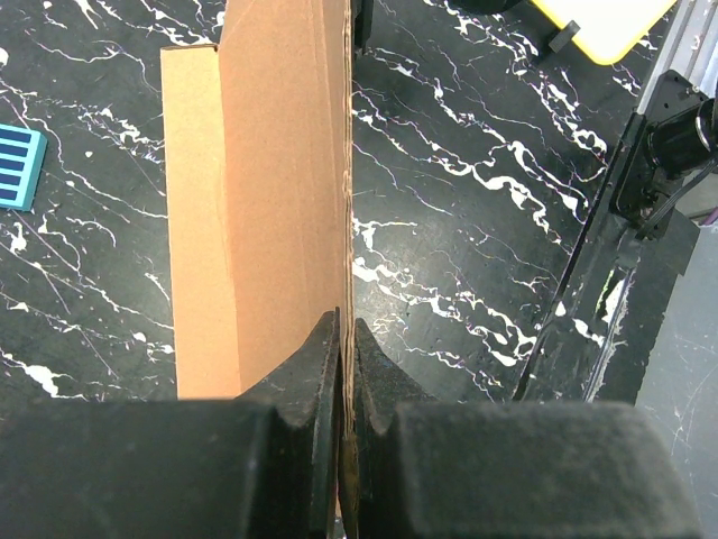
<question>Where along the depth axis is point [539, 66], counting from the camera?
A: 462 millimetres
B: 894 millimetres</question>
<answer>A</answer>
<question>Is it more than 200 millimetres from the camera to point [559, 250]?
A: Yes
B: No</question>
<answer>A</answer>
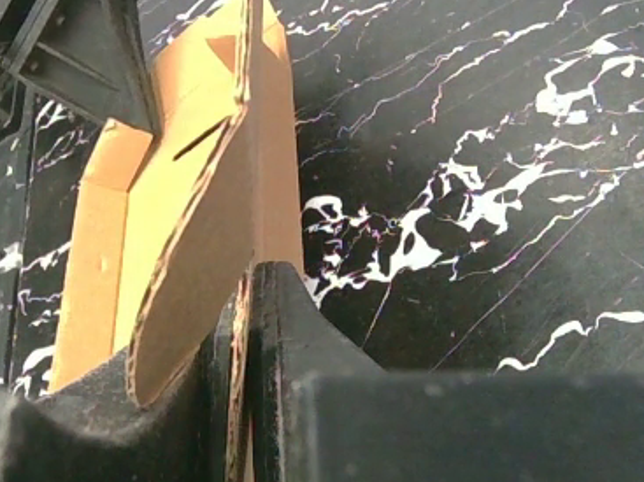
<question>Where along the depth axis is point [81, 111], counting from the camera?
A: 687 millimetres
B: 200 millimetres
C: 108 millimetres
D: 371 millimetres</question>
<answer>D</answer>
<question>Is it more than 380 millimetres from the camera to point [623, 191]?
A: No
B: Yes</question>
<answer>A</answer>
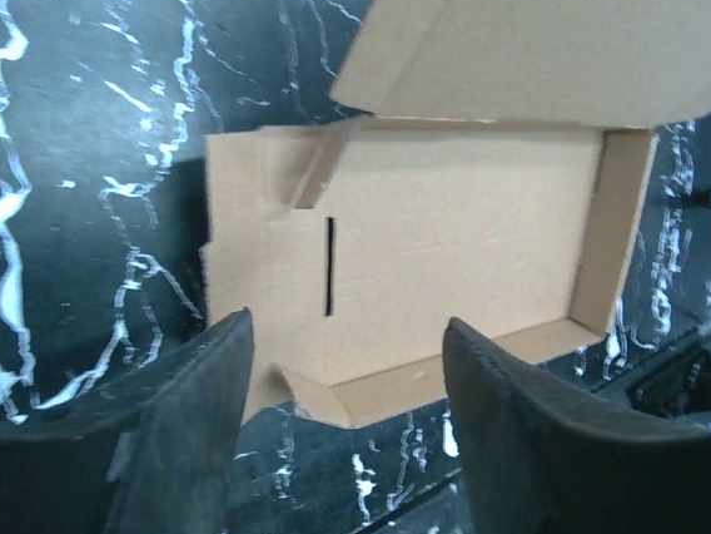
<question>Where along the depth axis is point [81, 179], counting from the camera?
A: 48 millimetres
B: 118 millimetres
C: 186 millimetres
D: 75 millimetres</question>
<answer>C</answer>
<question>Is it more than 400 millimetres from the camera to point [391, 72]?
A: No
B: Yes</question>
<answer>A</answer>
